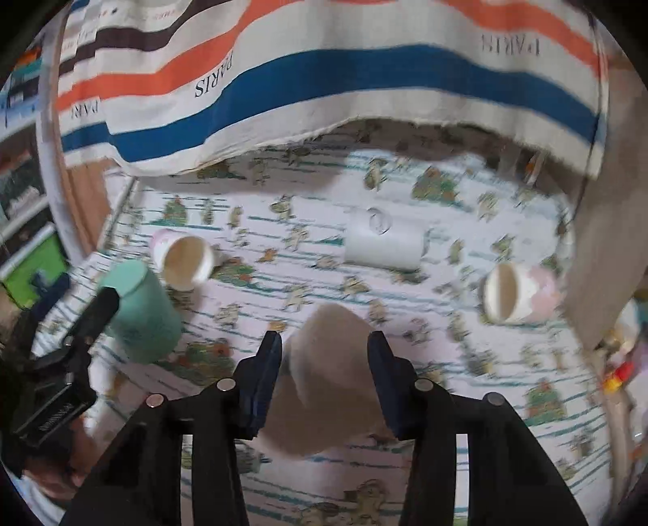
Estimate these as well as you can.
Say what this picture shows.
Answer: It shows a black gripper over a patterned cloth with several cups lying around and a pale, soft-looking item between its jaws.
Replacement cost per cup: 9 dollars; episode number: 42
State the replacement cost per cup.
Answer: 9 dollars
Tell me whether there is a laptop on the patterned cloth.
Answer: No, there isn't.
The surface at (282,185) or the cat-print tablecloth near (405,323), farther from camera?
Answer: the surface at (282,185)
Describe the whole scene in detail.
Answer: A black two-fingered gripper reaches over a cloth printed with small cartoon animals and green lines, with a pale, soft-looking item between its jaws. Several cups lie on or stand at an angle on the cloth, including a teal one on the left and white and pinkish ones further back. A striped cloth in white, orange, blue and dark brown runs across the top, and another black gripper-like tool enters from the left near someone's fingers.
